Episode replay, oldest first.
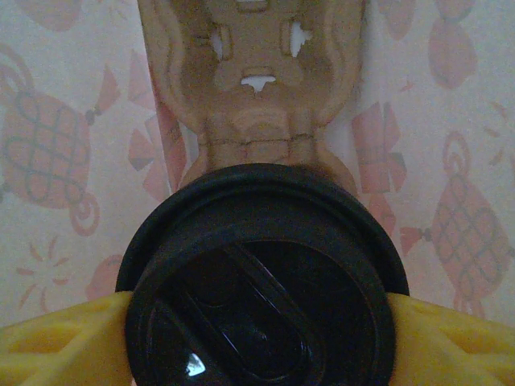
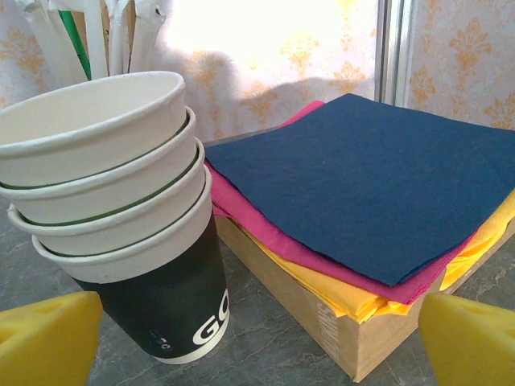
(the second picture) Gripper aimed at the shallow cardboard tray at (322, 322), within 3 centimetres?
nope
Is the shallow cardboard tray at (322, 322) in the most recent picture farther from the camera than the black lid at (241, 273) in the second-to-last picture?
yep
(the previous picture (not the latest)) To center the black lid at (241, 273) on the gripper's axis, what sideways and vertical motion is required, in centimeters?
0.6 centimetres left / 1.7 centimetres up
